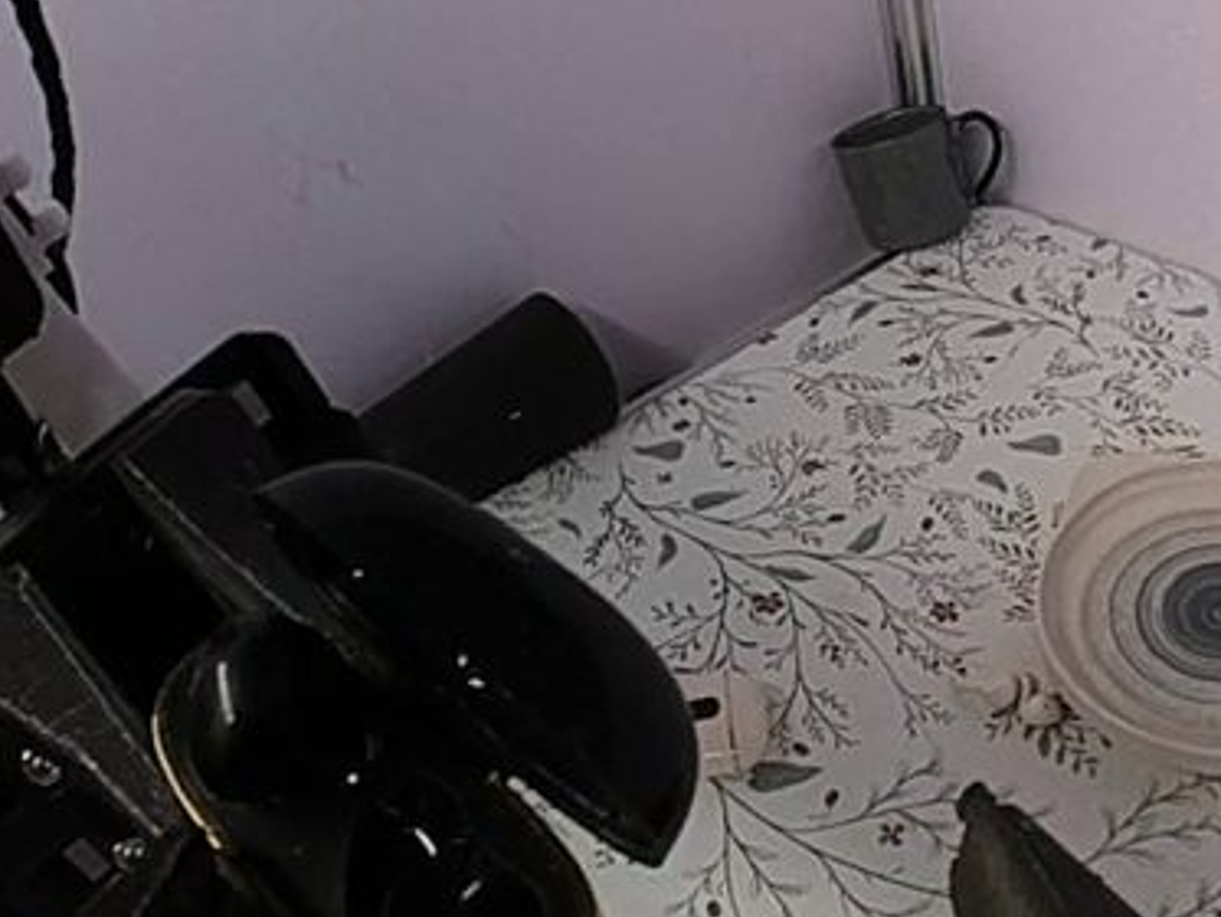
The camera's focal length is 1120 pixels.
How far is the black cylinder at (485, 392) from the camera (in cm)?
68.3
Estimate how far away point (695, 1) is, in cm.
73.2
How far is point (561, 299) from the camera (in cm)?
75.7
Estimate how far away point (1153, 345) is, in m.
0.64
